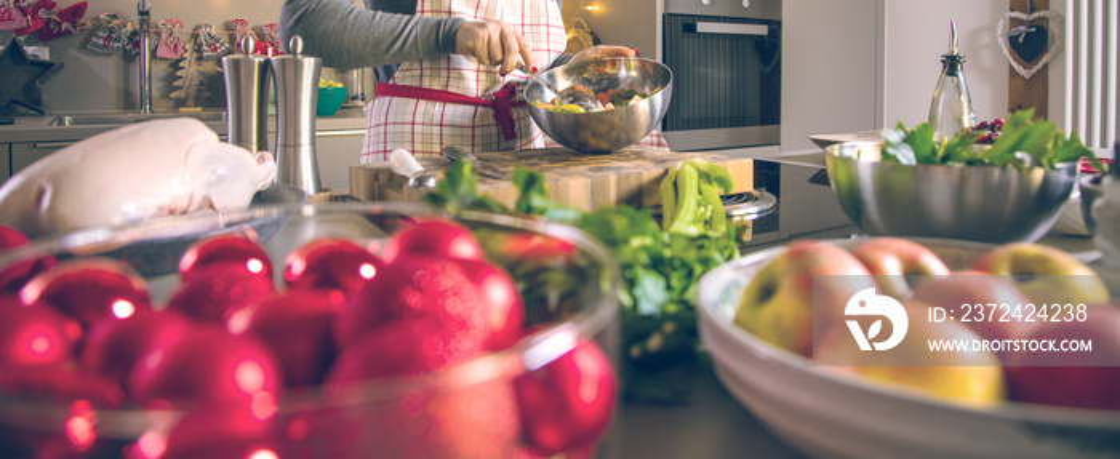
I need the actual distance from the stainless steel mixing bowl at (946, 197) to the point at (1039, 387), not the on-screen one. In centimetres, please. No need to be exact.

38 centimetres

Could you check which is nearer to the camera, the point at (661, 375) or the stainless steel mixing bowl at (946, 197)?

the point at (661, 375)

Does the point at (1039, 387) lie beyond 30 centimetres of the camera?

yes

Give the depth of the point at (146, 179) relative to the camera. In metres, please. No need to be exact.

0.91 metres

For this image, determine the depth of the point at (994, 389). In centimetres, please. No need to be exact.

52 centimetres

